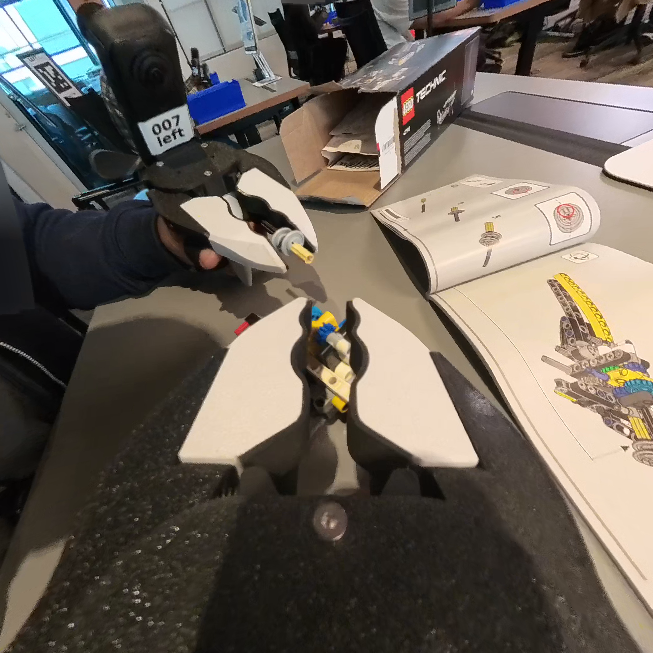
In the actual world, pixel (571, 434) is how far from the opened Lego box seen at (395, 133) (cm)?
About 34.0 centimeters, straight-line.
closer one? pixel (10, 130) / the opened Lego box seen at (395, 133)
That's the opened Lego box seen at (395, 133).
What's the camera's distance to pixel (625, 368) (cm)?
Looks like 15.5 centimeters.
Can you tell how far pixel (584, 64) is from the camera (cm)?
About 261.8 centimeters from the camera.
